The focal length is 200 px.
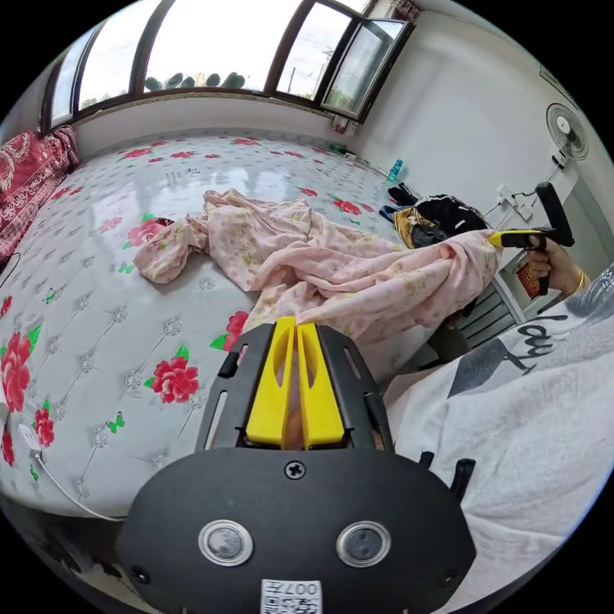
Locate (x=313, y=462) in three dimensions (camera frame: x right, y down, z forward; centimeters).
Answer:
(0.2, 4.5, 4.6)

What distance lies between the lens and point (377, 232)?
2.588ft

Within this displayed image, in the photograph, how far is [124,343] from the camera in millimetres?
257

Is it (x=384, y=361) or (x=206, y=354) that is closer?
(x=206, y=354)

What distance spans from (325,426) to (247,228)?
1.604ft

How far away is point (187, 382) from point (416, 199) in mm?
1698

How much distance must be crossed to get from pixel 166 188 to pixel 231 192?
313 mm

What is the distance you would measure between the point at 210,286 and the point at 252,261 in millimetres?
119

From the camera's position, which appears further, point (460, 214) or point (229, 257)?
point (460, 214)

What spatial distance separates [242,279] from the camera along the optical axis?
0.416 m

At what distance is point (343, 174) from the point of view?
48.33 inches

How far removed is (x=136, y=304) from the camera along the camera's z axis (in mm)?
303

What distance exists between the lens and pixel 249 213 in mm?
488

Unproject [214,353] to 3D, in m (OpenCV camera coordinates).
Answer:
(-0.162, 0.080, 0.311)

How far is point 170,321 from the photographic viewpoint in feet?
1.030

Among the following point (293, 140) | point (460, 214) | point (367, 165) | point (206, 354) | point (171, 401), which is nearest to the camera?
point (171, 401)

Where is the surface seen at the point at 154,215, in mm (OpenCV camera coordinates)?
(-472, -294, 458)

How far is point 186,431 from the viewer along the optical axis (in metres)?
0.223

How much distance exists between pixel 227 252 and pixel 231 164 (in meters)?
0.760

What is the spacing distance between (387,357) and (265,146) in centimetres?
163.4

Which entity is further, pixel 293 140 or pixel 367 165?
pixel 367 165

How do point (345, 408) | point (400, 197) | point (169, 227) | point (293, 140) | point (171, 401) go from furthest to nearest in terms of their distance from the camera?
point (293, 140)
point (400, 197)
point (169, 227)
point (171, 401)
point (345, 408)

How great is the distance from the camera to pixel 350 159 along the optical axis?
174.5 cm
